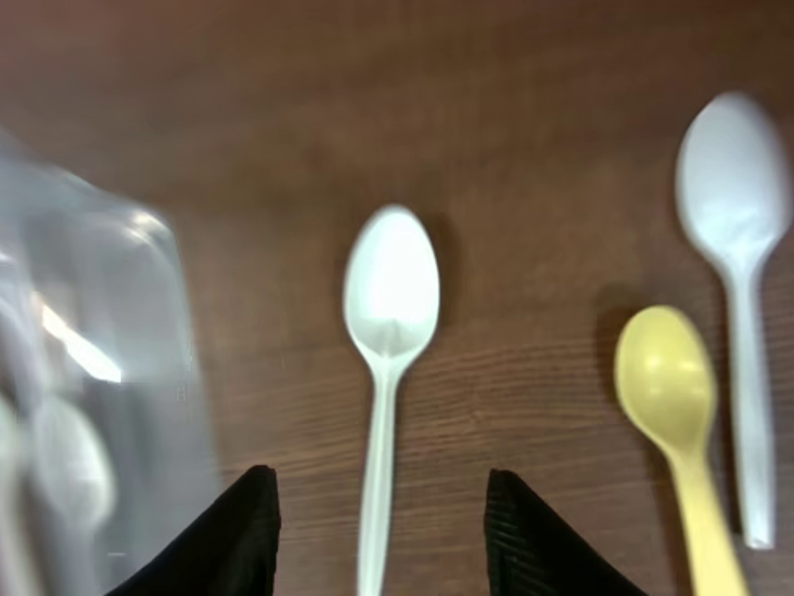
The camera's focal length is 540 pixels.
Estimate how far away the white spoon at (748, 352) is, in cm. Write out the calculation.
Real size ~ 17.3 cm
Edge pixels: (725, 95), (766, 548)
Size in the image = sqrt((766 - 725)**2 + (548 - 95)**2) = 455 px
Distance = focal length * real size / size in the image = 540 * 17.3 / 455 = 20.5 cm
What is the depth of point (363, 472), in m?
0.22
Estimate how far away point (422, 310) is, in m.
0.21
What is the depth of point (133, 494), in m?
0.24
